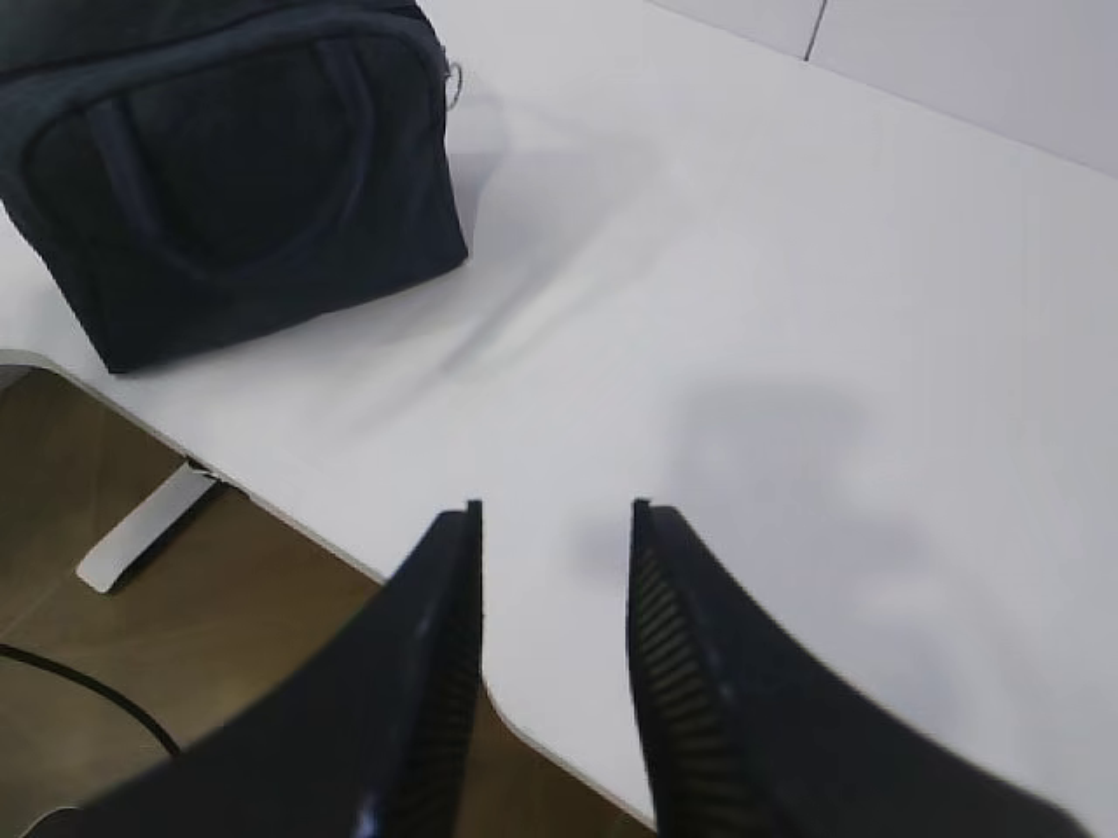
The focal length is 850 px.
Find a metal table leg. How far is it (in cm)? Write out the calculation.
Pixel: (149, 526)
Edges: (133, 510), (164, 543)
Apparent span = sqrt((164 - 133)**2 + (543 - 510)**2) = 45 px
Real span ~ 6.8 cm
Distance from the camera = focal length * real span / apparent span = 850 * 6.8 / 45 = 128.4 cm
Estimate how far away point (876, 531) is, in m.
0.474
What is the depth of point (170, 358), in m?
0.522
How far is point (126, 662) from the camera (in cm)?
115.9
